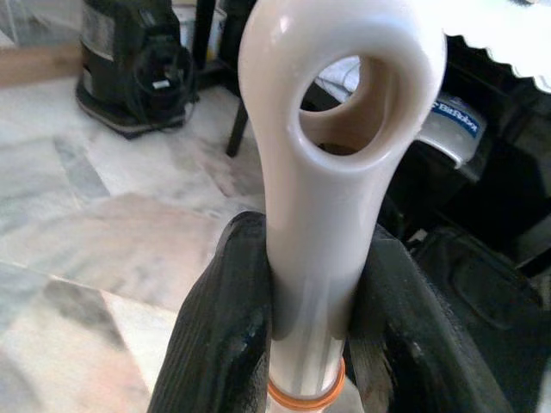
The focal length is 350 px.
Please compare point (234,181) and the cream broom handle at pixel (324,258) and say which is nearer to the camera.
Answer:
the cream broom handle at pixel (324,258)
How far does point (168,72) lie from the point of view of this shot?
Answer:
100.2 cm
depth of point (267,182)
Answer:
6.3 cm
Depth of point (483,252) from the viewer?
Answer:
95.0 cm
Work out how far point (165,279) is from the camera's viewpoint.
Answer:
84.0 cm
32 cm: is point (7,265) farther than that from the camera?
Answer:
yep
